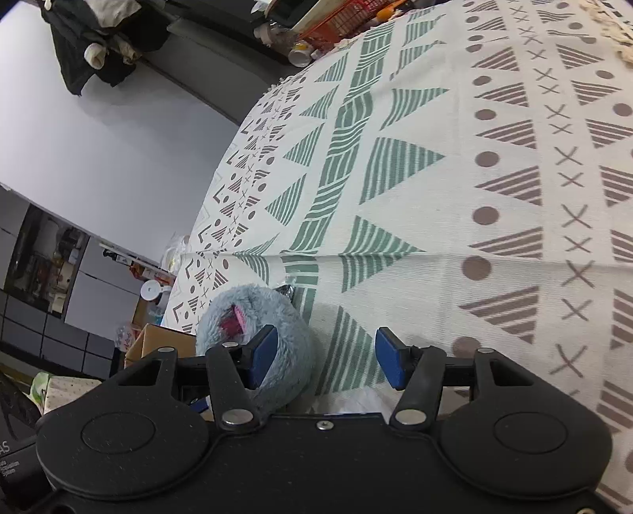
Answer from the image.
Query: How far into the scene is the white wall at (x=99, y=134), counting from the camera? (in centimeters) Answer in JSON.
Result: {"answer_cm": 100.7}
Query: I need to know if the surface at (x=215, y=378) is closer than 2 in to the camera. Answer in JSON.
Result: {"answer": false}
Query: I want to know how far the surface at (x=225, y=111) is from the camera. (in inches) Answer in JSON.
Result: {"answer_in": 57.4}
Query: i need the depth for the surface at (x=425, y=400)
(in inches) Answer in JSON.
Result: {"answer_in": 2.4}
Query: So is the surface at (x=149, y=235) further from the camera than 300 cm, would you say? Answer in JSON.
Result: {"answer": false}
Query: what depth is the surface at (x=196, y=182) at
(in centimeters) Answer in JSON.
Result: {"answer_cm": 140.7}
